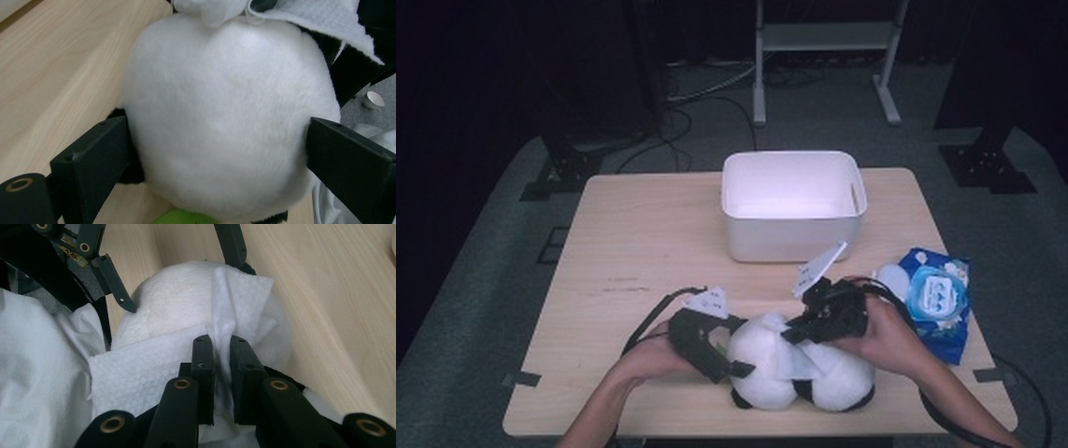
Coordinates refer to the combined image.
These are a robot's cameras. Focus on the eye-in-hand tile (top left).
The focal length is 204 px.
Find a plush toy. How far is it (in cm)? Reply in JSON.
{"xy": [224, 122], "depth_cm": 7.3}
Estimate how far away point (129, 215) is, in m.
0.139
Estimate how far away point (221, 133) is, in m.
0.072
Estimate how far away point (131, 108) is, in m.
0.088
